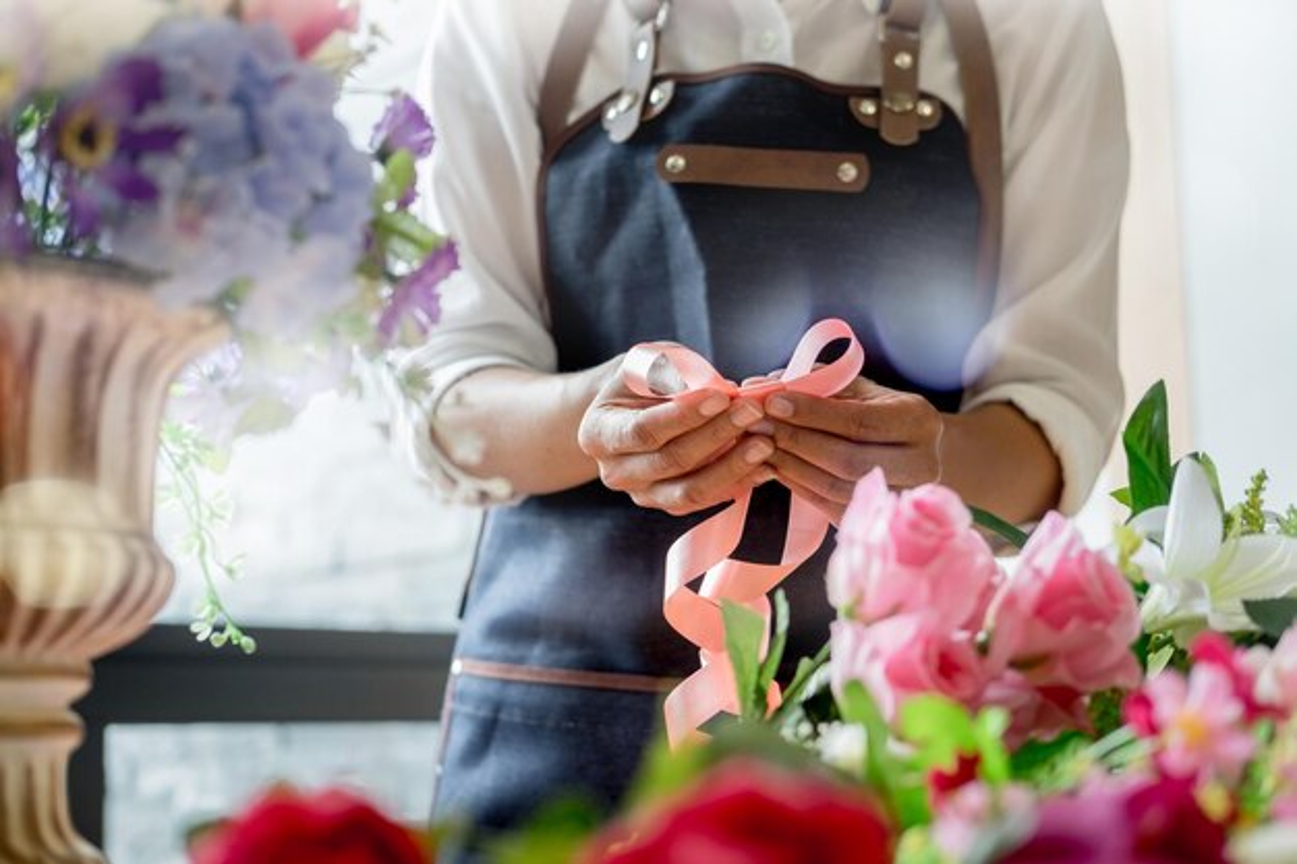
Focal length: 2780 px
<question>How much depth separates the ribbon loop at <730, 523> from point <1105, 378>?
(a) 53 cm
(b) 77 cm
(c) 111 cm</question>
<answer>(a) 53 cm</answer>
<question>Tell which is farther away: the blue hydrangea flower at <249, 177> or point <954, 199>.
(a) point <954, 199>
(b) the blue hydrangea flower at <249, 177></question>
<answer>(a) point <954, 199></answer>
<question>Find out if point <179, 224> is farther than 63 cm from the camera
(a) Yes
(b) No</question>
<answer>(a) Yes</answer>
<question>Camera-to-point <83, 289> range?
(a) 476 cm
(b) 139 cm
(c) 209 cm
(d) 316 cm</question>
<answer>(b) 139 cm</answer>
